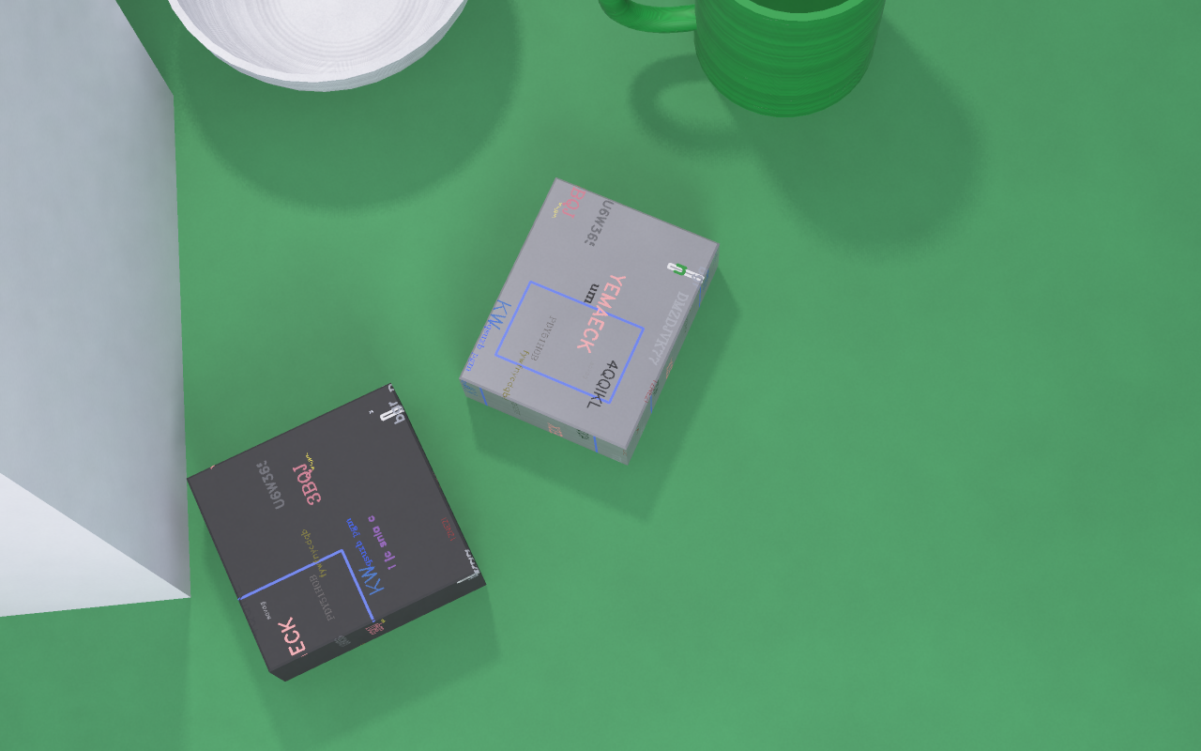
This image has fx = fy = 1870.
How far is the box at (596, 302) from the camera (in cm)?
69.1
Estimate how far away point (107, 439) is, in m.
0.59
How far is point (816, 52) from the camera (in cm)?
67.1
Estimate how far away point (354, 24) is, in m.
0.74
